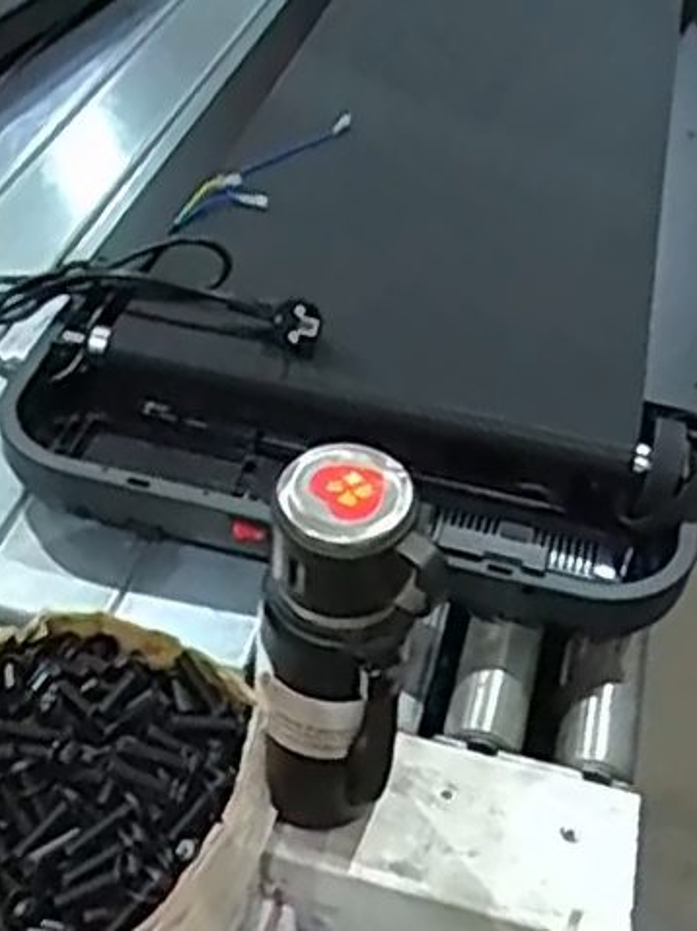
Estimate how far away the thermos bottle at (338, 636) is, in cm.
59.3
